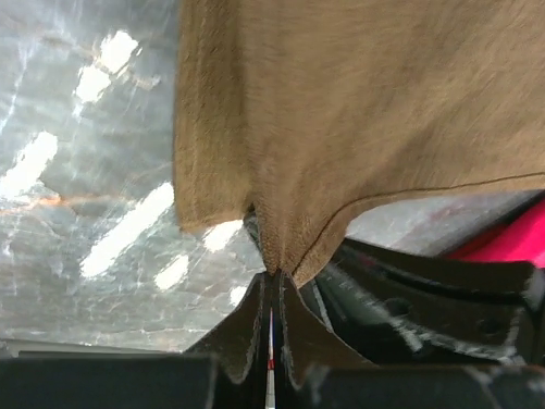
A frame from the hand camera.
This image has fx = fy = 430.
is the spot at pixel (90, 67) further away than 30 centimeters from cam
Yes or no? no
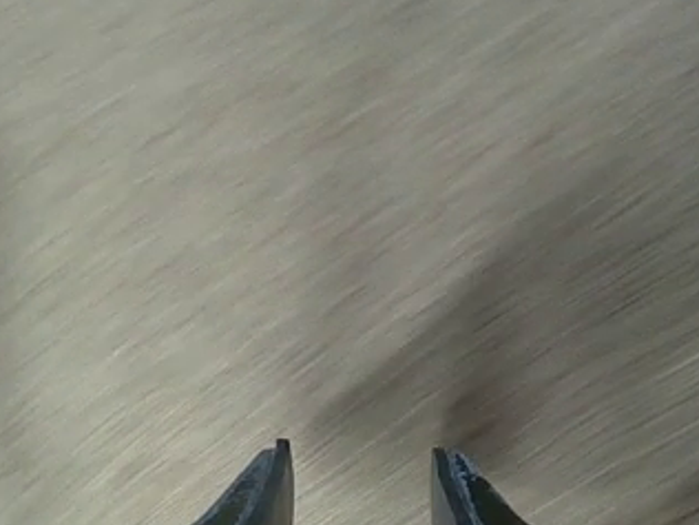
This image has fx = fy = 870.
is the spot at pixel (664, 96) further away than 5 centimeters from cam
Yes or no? yes
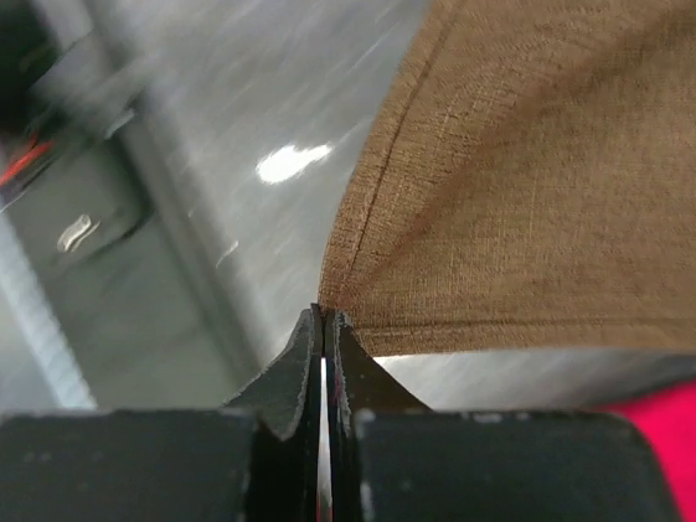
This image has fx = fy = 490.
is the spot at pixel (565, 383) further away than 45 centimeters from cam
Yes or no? no
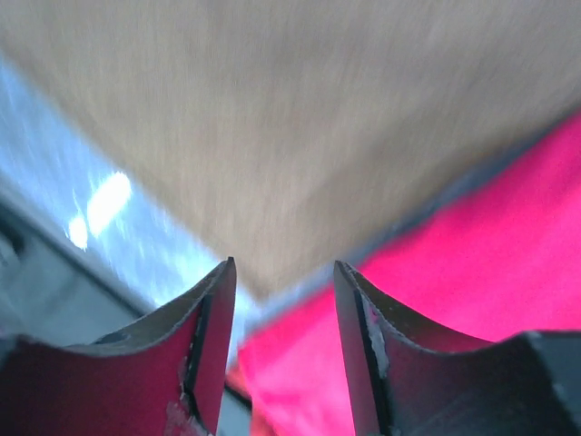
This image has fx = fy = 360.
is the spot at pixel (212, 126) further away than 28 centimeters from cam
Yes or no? no
